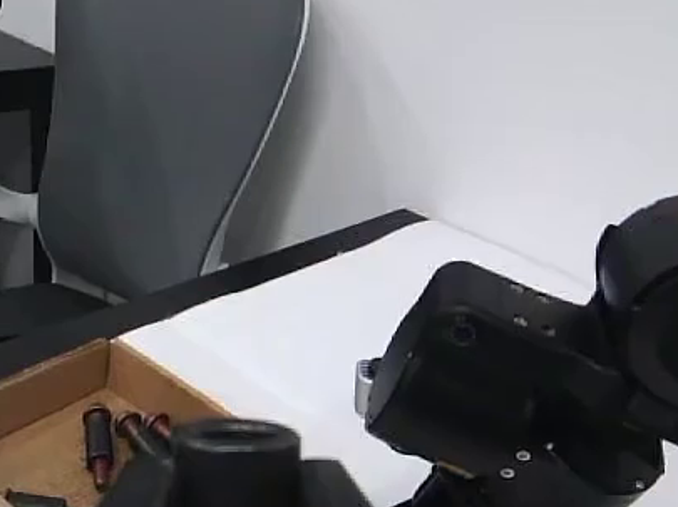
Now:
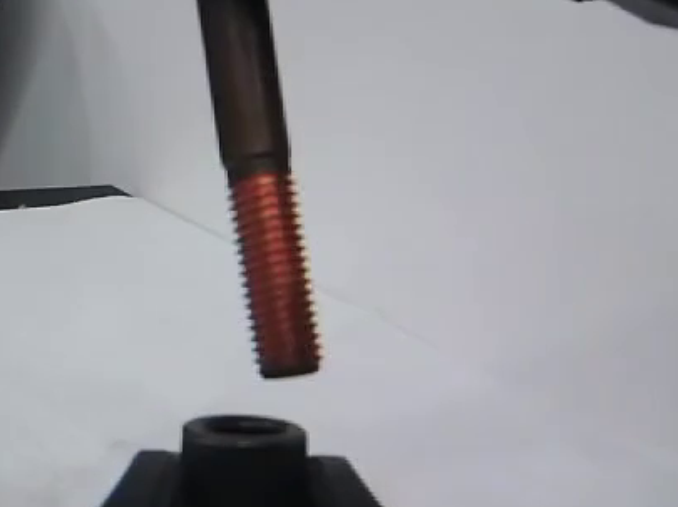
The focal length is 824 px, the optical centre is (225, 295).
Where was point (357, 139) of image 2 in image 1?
[652, 158]
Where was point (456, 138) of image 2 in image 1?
out of view
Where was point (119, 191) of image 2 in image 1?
[415, 215]
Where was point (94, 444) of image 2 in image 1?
hidden
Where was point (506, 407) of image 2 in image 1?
out of view
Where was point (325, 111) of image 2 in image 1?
[616, 133]
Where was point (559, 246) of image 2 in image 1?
out of view
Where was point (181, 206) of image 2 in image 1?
[475, 225]
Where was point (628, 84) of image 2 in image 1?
out of view
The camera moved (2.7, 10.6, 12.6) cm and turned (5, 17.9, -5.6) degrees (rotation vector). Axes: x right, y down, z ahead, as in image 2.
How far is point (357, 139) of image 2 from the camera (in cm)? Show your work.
Match in image 1: (652, 158)
Lens distortion: small
Corrected for the turn = (652, 158) rotated by (-5, -17.9, 5.6) degrees = (367, 267)
Parallax in y = 267 - 139 = 128 px
Pixels from centre = 267 - 295 = -28 px
Depth = (focal length * move down - pixels from centre * move ahead) / parallax = (824 * 10.6 - (-28) * 12.6) / 128 = (8734.4 - (-352.8)) / 128 = 9087.2 / 128 = 71.0 cm
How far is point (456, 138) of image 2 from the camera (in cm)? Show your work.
Match in image 1: out of view, so can't triangulate
Estimated depth ≈ 65.7 cm
